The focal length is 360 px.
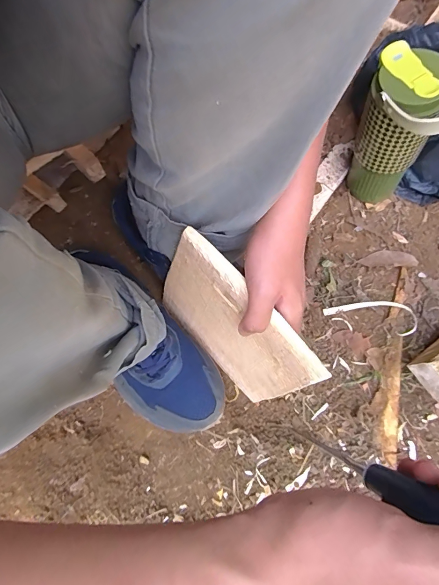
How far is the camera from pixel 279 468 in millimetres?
440

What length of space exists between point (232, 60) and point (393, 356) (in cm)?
44.5

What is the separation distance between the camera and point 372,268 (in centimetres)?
53.6

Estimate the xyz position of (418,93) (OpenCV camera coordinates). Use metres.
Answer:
(0.218, -0.218, 0.390)

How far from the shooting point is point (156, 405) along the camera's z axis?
1.434 feet

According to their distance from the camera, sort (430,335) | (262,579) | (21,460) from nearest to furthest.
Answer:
(262,579) → (21,460) → (430,335)

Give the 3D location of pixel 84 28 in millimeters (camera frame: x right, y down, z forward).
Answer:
(-70, -137, 185)

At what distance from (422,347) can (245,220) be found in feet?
1.127

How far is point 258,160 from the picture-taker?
25.2cm

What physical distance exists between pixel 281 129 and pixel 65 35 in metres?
0.132

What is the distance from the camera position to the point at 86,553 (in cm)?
17.0

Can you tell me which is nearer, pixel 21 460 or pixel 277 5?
pixel 277 5

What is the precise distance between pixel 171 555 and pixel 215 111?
0.219 metres

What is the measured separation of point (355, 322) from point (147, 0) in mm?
459

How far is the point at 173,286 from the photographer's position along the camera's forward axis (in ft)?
1.428

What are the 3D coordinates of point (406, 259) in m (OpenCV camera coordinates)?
(0.285, -0.050, 0.542)

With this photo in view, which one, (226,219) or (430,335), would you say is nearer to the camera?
(226,219)

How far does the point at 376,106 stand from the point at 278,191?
0.248 metres

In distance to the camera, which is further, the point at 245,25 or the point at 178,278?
the point at 178,278

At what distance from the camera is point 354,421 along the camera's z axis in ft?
1.510

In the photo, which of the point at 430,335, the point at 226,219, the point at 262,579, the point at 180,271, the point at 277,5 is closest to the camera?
the point at 277,5

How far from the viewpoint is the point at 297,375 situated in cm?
34.4

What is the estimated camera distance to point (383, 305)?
510 mm
